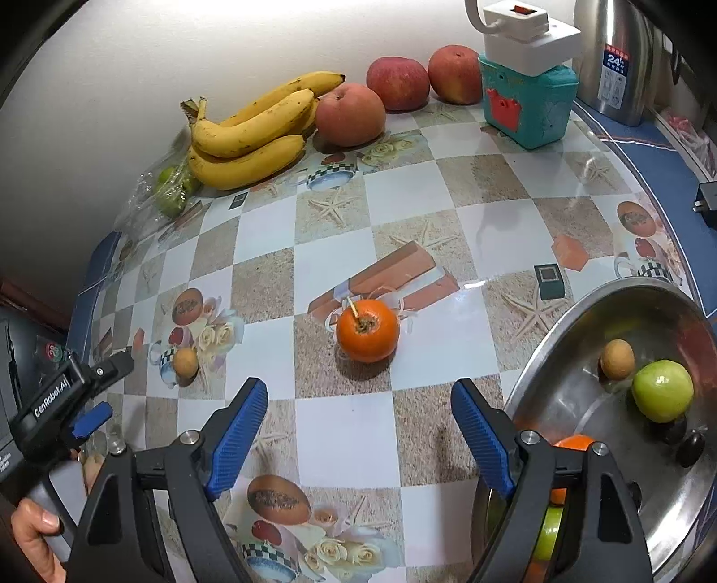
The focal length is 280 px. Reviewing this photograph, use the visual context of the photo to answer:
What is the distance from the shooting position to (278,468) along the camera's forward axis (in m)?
0.165

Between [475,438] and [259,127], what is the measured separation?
31.7cm

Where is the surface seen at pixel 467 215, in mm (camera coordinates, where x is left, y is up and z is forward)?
(-83, 70, 188)

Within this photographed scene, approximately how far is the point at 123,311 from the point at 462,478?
44.8cm

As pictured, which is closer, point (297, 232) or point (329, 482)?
point (329, 482)

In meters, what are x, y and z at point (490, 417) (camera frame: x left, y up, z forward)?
(-0.048, -0.039, 0.085)

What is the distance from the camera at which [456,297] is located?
171 mm

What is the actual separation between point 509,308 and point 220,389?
0.226 m

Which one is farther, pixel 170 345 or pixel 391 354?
pixel 170 345

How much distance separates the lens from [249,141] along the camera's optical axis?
0.241 meters

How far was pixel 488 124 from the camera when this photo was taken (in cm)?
22.0

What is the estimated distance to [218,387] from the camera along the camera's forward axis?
0.665ft

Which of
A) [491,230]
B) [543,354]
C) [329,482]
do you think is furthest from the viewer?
[491,230]

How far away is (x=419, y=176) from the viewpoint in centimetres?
21.4

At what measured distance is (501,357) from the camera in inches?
5.91

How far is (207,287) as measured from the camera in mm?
245

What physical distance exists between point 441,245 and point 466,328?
63 mm

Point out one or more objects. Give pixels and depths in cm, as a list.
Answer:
- steel bowl (560,341): 11.4 cm
- tangerine (368,331): 14.9 cm
